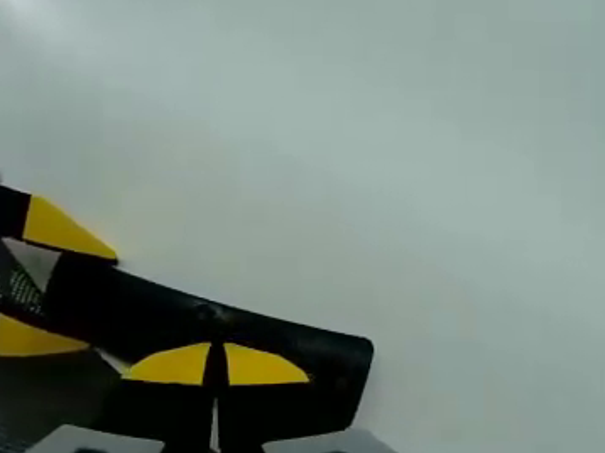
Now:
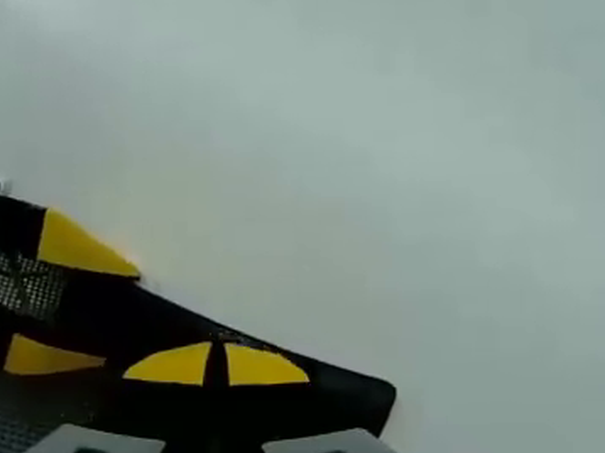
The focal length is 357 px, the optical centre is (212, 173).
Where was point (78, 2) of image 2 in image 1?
[82, 25]
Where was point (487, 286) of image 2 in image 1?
[467, 290]
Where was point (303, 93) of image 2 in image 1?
[284, 108]
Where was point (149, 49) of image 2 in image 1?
[145, 69]
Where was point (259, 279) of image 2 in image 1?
[236, 282]
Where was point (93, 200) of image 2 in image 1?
[83, 206]
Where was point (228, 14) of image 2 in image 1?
[220, 38]
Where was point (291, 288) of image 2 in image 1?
[267, 291]
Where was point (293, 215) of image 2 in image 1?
[270, 220]
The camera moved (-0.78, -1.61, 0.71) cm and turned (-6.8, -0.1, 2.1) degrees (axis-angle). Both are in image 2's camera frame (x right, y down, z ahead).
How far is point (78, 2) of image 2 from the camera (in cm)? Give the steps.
Match in image 1: (82, 25)
Lens distortion: too large to triangulate
Estimated depth: about 24.8 cm
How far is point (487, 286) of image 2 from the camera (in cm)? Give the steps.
Match in image 1: (467, 290)
Lens distortion: too large to triangulate
Estimated depth: about 10.8 cm
